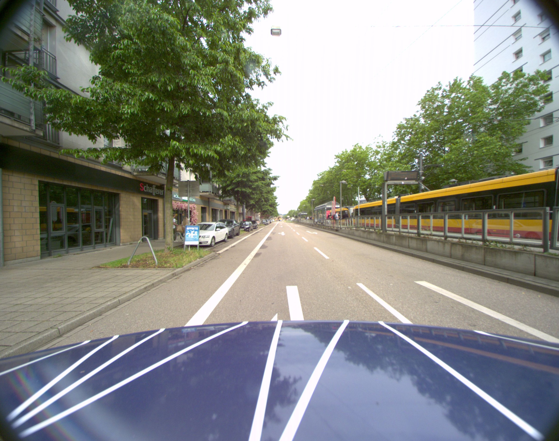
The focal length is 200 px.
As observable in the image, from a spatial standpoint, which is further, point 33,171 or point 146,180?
point 146,180

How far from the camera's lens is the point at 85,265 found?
710 centimetres

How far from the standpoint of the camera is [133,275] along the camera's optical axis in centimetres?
589

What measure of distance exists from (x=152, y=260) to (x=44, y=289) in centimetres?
231

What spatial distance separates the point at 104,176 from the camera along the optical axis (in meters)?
9.87

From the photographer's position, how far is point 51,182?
7672mm

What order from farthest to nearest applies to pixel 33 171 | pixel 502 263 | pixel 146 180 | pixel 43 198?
pixel 146 180
pixel 43 198
pixel 33 171
pixel 502 263

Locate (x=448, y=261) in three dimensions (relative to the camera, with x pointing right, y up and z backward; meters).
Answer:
(5.28, -1.23, -6.18)

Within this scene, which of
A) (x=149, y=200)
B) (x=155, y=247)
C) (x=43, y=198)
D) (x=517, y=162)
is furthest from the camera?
(x=517, y=162)

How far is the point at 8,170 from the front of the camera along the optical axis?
634 cm

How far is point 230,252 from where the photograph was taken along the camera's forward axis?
10471 millimetres

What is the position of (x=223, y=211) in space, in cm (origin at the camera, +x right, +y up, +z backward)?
(-883, 167, -3046)

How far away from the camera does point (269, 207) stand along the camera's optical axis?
49.3m

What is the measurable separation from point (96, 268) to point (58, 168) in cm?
467

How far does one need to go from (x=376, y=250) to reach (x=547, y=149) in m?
35.5

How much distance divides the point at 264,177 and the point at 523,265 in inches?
834

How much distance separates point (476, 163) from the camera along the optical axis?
23.8 metres

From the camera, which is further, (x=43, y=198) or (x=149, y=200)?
(x=149, y=200)

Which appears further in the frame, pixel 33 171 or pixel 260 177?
pixel 260 177

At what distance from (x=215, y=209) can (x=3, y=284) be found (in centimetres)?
2323

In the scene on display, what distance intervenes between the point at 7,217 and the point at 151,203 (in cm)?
793

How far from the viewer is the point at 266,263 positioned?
7.61 m

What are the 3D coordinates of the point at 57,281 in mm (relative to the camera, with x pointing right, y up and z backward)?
(-5990, -1582, -5273)
